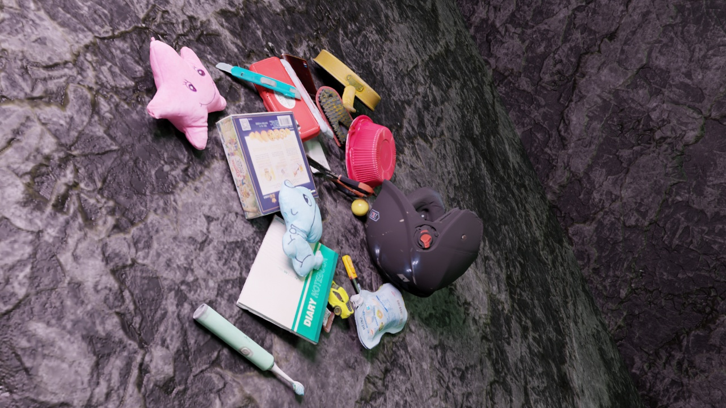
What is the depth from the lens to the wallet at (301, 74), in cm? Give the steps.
Edge pixels: (281, 54), (314, 98)
True size across the line of sight ~ 13.1 cm
Size in the image = sqrt((314 - 281)**2 + (98 - 54)**2) = 55 px
Focal length ~ 520 px
Depth = focal length * true size / size in the image = 520 * 13.1 / 55 = 123.9 cm
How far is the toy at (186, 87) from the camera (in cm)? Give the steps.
Edge pixels: (152, 37), (203, 149)
True size across the line of sight ~ 20.3 cm
Size in the image = sqrt((203 - 152)**2 + (149 - 37)**2) = 123 px
Depth = focal length * true size / size in the image = 520 * 20.3 / 123 = 85.8 cm
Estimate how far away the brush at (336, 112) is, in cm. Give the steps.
Edge pixels: (319, 88), (345, 142)
True size across the line of sight ~ 14.6 cm
Size in the image = sqrt((345 - 319)**2 + (142 - 88)**2) = 60 px
Depth = focal length * true size / size in the image = 520 * 14.6 / 60 = 126.5 cm
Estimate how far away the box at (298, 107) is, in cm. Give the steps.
Edge pixels: (260, 60), (310, 139)
True size across the line of sight ~ 20.1 cm
Size in the image = sqrt((310 - 260)**2 + (139 - 60)**2) = 93 px
Depth = focal length * true size / size in the image = 520 * 20.1 / 93 = 112.4 cm
